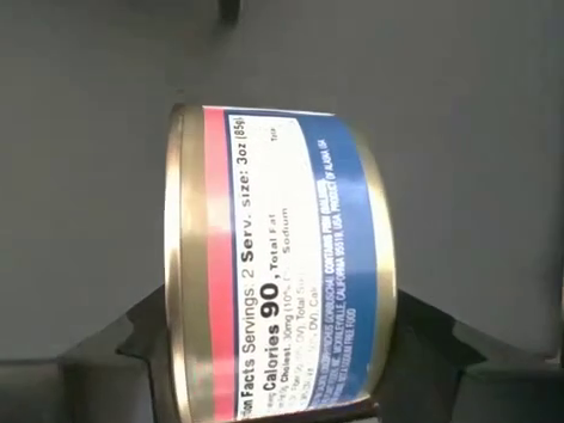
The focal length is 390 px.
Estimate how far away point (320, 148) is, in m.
0.081
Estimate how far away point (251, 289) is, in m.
0.070
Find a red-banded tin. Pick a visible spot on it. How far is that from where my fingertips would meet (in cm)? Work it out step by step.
Where the fingertips would meet: pixel (280, 282), depth: about 10.9 cm
Red-banded tin: pixel (280, 264), depth: about 7.1 cm
Forward = object depth - fingertip depth = 7.1 - 10.9 = -3.8 cm
Right of the fingertips: about -0.4 cm
Down from the fingertips: about -1.0 cm
Total distance = sqrt(forward^2 + right^2 + down^2) = sqrt((-3.8)^2 + (-0.4)^2 + (-1.0)^2) = 3.9 cm
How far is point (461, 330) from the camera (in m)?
0.070
